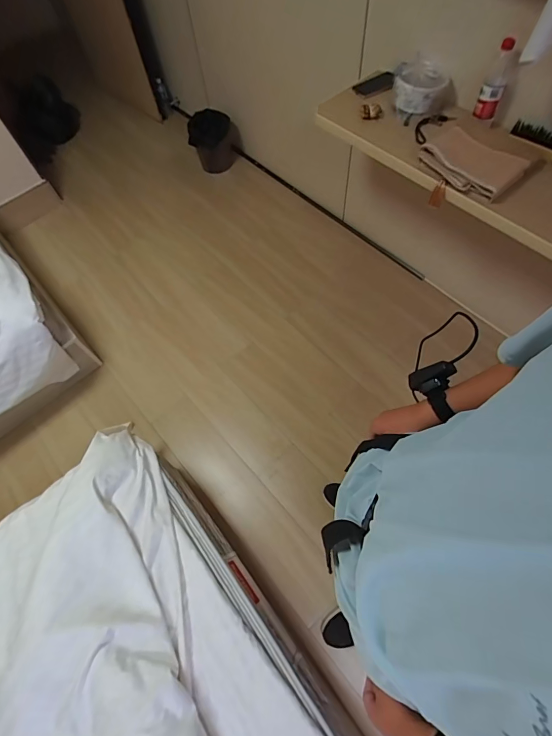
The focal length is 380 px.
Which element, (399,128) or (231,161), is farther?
(231,161)

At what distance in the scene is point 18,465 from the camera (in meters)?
1.57

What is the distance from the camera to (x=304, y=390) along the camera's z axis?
5.610 ft

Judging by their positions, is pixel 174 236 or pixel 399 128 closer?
pixel 399 128

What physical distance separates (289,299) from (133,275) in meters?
0.86

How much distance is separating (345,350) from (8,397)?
1.43m

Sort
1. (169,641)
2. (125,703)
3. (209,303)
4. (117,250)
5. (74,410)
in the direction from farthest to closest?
(117,250)
(209,303)
(74,410)
(169,641)
(125,703)

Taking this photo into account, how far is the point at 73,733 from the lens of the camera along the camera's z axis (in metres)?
0.74

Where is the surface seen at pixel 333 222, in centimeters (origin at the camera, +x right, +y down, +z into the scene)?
(33.8, -85.6, 220.6)

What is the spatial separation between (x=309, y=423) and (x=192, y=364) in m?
0.60

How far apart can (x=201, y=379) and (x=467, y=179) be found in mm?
1243

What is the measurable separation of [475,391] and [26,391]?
1.56m

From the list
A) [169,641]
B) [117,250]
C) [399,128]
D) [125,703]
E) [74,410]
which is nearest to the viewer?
[125,703]

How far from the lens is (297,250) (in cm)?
213.7

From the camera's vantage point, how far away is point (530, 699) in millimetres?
210

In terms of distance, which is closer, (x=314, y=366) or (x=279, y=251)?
(x=314, y=366)

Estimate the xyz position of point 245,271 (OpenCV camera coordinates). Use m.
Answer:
(-0.165, -0.528, 2.052)

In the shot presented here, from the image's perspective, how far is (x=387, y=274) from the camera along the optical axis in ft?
6.50

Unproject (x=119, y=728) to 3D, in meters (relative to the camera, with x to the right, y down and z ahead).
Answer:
(-0.307, 0.706, 0.734)

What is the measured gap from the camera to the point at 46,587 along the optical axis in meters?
0.85

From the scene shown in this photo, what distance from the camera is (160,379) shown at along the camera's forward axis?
170.2 cm

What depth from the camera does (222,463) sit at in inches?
60.62

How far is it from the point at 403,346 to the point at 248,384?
0.78 m
